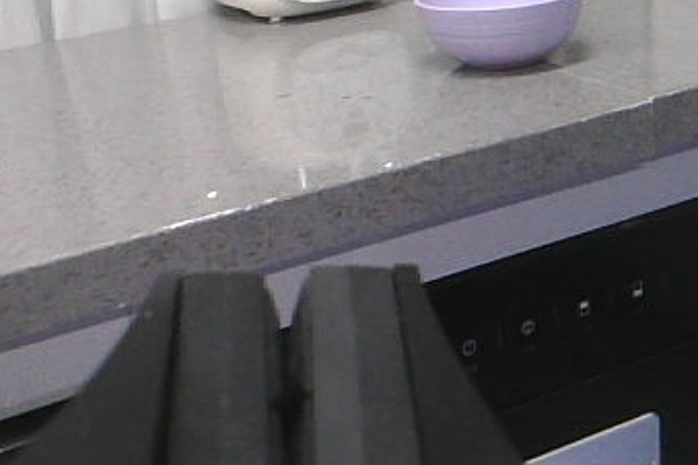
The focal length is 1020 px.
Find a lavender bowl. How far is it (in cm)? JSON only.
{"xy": [507, 21], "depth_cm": 76.5}
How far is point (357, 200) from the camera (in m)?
0.623
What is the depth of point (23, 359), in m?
0.568
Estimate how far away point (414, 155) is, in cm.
64.5
